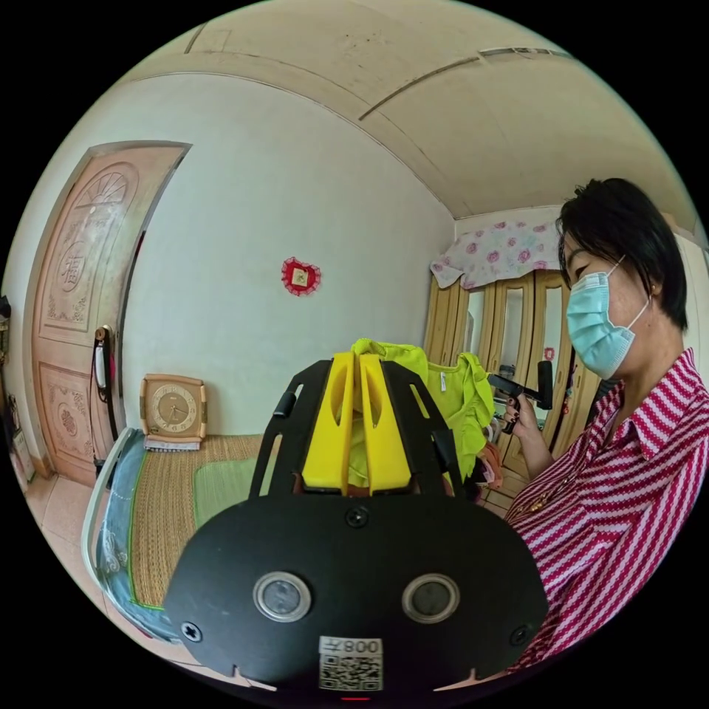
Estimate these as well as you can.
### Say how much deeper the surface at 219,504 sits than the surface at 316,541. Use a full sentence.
The additional distance from the camera to the surface at 219,504, beyond the surface at 316,541, is 55.3 cm.

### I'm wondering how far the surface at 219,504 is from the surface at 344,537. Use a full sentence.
The real-world distance between the surface at 344,537 and the surface at 219,504 is approximately 93.9 cm.

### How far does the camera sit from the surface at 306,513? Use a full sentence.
The camera sees the surface at 306,513 at a depth of 4.7 cm.

